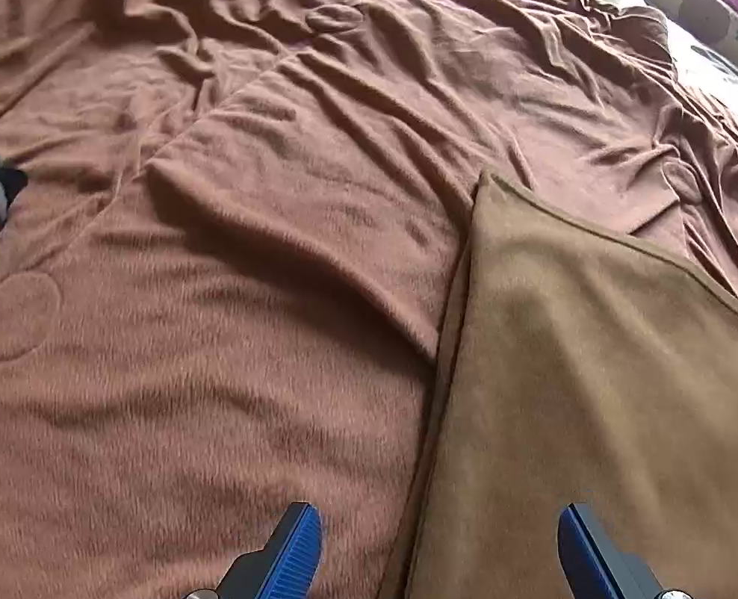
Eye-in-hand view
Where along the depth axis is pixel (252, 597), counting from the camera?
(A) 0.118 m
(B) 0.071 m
B
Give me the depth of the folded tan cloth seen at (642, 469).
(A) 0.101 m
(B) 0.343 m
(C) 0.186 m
C
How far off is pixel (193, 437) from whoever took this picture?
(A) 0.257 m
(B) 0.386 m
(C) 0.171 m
C
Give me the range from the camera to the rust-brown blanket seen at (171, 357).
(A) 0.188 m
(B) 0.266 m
A
